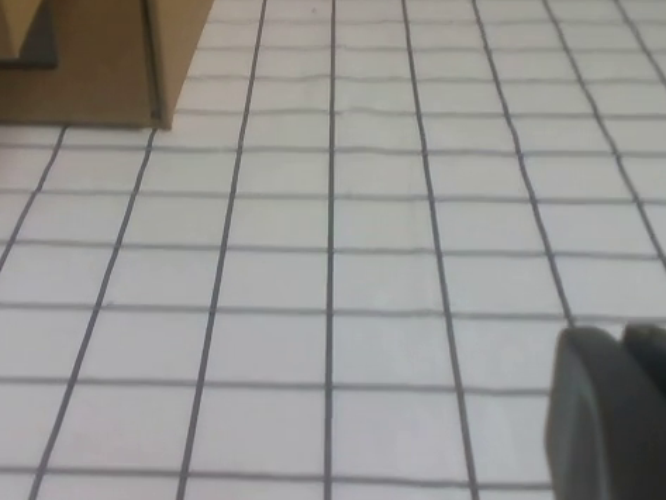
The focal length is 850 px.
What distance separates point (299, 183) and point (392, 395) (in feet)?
0.460

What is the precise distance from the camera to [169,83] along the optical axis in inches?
17.80

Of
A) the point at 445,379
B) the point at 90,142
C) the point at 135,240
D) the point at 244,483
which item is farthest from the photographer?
the point at 90,142

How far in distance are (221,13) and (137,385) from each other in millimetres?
339

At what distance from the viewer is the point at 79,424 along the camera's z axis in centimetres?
29.9

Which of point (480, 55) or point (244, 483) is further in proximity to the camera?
point (480, 55)

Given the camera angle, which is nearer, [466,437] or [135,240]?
[466,437]

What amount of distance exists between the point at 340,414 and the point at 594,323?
113 mm

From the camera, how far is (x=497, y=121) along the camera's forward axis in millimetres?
467

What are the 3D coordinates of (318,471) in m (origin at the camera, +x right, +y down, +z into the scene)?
(-0.005, 0.074, 0.286)

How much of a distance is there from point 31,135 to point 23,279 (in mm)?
118

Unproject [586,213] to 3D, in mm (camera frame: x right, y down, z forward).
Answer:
(117, -17, 403)

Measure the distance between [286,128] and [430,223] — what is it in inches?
4.27

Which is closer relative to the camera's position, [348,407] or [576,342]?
[576,342]

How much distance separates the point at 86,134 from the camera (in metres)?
0.449

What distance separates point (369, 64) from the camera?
519 millimetres

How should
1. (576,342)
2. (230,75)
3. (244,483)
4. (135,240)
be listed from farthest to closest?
(230,75), (135,240), (244,483), (576,342)

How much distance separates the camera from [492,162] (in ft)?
1.427

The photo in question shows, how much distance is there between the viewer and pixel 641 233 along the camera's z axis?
39.2cm

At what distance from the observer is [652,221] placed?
0.399m

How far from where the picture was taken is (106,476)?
0.282 meters

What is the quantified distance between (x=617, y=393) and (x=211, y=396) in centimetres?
24.2

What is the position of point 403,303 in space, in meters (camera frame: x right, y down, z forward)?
(0.029, 0.022, 0.351)
